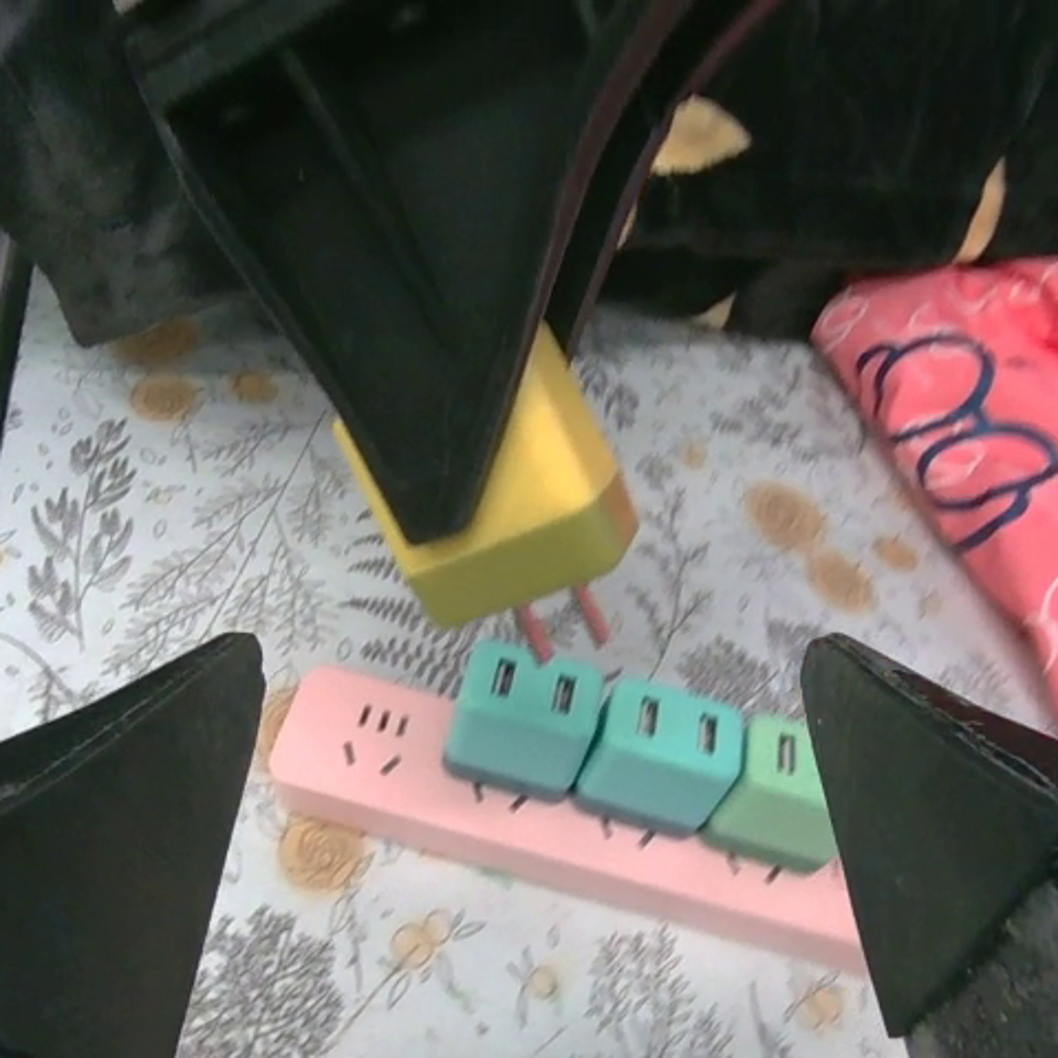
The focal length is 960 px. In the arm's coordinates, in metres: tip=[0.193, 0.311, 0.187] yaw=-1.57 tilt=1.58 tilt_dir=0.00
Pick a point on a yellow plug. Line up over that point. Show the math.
Yellow plug: pixel (543, 541)
Spot straight below the gripper: (426, 987)
Gap right in the image ~ 0.002 m
Gap up in the image ~ 0.025 m
Image right, in the arm's axes = (cos(yaw), sin(yaw)) = (cos(-1.57), sin(-1.57)) = (0.001, -1.000)
Image up, in the arm's axes = (-sin(yaw), cos(yaw)) = (1.000, 0.001)
Move = gap right * image right + gap up * image up = 0.002 * (0.001, -1.000) + 0.025 * (1.000, 0.001) = (0.025, -0.002) m
New position = tip + move = (0.193, 0.311) + (0.025, -0.002) = (0.218, 0.309) m
Distance to move = sqrt(0.025**2 + (-0.002)**2) = 0.025 m
Lined up before the move (within 0.02 m)? 0.025 >= 0.02, so no
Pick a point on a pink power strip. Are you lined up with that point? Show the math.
Pink power strip: pixel (353, 765)
Spot straight below the gripper: (426, 987)
Gap right in the image ~ -0.030 m
Gap up in the image ~ 0.057 m
Image right, in the arm's axes = (cos(yaw), sin(yaw)) = (cos(-1.57), sin(-1.57)) = (0.001, -1.000)
Image up, in the arm's axes = (-sin(yaw), cos(yaw)) = (1.000, 0.001)
Move = gap right * image right + gap up * image up = -0.030 * (0.001, -1.000) + 0.057 * (1.000, 0.001) = (0.057, 0.030) m
New position = tip + move = (0.193, 0.311) + (0.057, 0.030) = (0.250, 0.341) m
Distance to move = sqrt(0.057**2 + 0.030**2) = 0.064 m
Lined up (within 0.02 m)? 0.064 >= 0.02, so no
